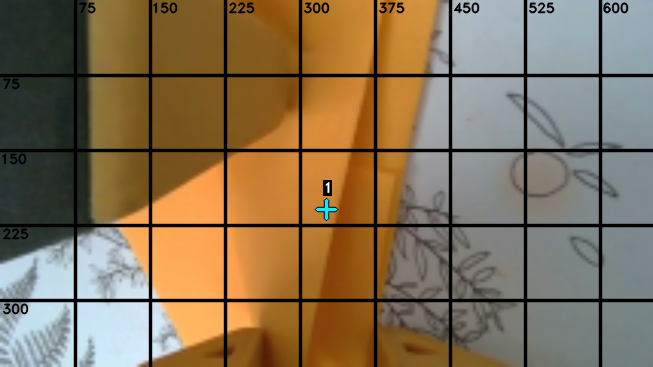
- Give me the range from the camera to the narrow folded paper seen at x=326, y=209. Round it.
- ~9 centimeters
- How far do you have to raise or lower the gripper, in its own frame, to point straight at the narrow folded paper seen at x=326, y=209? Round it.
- up: 3 centimeters
